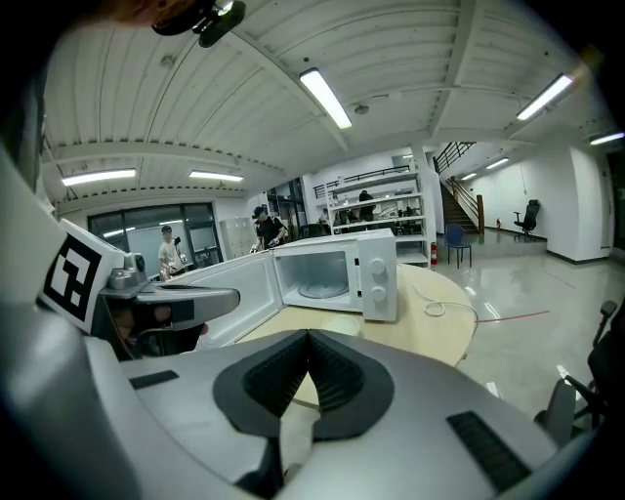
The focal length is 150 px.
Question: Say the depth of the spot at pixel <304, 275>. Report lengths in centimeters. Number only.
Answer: 76.9

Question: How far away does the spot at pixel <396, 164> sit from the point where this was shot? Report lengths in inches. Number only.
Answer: 155.5

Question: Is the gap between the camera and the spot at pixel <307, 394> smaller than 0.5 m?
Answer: Yes

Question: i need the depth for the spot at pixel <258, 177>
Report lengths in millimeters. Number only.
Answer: 3753

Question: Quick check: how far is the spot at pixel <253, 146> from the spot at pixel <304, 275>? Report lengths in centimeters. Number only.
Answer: 302.2

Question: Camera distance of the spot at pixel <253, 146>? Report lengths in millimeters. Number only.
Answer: 2422

